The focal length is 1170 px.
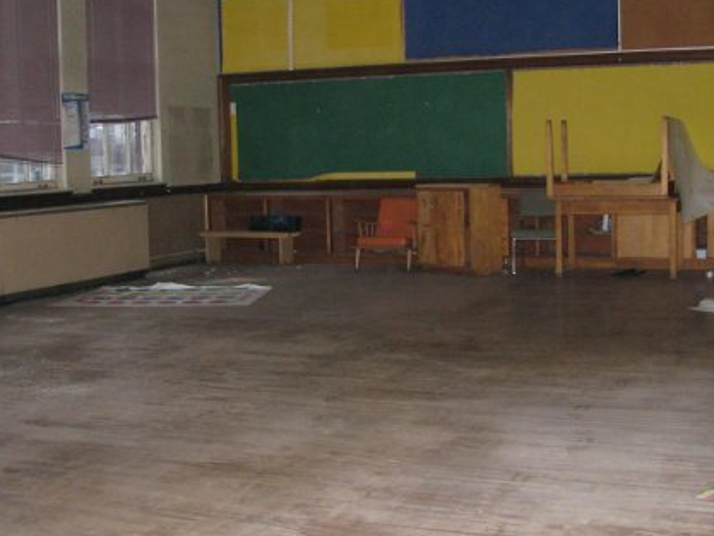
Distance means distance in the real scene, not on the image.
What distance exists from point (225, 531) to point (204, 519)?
0.54 feet

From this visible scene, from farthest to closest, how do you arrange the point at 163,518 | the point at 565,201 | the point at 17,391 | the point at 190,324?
the point at 565,201 > the point at 190,324 > the point at 17,391 > the point at 163,518

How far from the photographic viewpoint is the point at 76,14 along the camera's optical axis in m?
10.9

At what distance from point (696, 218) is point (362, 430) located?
6.09 m

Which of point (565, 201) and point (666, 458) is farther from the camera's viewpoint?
point (565, 201)

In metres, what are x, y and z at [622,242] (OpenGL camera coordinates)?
(2.60, 0.25, -11.44)

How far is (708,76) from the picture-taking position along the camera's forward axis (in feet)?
36.9

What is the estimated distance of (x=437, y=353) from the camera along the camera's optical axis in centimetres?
728

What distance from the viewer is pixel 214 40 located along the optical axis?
13271 millimetres

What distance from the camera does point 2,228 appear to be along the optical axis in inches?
388

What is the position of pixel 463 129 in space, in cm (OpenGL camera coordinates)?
(111, 145, -1217)

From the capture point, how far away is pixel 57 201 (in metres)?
10.7

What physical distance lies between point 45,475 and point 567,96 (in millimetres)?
8141

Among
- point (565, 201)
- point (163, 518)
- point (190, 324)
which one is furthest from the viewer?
point (565, 201)

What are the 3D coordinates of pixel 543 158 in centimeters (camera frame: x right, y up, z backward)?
(190, 112, -1187)

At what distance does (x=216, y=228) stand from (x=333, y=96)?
2058mm

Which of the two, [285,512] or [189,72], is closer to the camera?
[285,512]

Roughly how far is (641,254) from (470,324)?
11.8 ft

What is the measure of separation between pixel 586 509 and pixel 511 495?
0.31 m

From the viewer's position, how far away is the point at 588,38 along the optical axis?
1157cm

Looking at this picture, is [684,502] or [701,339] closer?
[684,502]

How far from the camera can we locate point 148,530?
4092mm

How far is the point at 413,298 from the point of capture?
9.79 meters
